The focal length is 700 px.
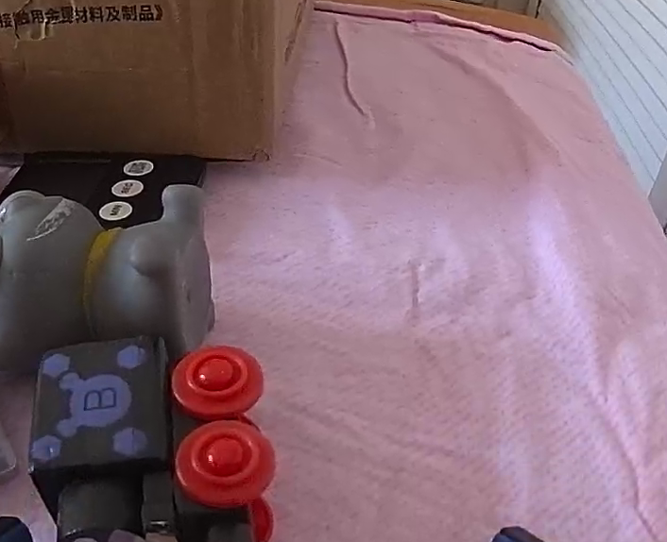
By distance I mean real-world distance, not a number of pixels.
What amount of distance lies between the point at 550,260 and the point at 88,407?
15.9cm

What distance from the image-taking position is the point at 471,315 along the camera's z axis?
0.21 metres

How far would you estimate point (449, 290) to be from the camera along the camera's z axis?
0.708 ft

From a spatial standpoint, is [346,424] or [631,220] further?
[631,220]

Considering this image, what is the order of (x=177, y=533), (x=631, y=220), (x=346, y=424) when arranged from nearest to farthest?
(x=177, y=533) → (x=346, y=424) → (x=631, y=220)

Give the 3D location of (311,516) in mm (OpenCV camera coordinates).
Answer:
(-5, 56, 153)

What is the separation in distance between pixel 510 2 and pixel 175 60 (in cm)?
121.8

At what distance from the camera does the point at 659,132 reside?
2.335 feet

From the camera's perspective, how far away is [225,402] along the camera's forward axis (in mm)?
142

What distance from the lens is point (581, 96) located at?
0.35 metres

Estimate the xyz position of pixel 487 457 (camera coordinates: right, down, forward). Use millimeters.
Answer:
(39, 46, 170)

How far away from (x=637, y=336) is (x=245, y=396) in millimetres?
129

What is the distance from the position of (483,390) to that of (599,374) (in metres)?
0.04

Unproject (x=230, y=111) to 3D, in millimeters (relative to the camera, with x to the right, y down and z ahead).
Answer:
(-35, -56, 239)

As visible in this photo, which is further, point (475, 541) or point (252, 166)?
point (252, 166)

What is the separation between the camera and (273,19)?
0.22 metres

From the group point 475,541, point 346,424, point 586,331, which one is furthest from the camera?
point 586,331

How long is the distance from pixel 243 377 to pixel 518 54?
0.966 ft

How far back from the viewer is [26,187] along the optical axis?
0.760 feet

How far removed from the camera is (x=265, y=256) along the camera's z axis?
0.725 feet

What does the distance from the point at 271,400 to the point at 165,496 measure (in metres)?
0.06

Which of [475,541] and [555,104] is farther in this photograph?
[555,104]

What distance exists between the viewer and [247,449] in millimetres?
132
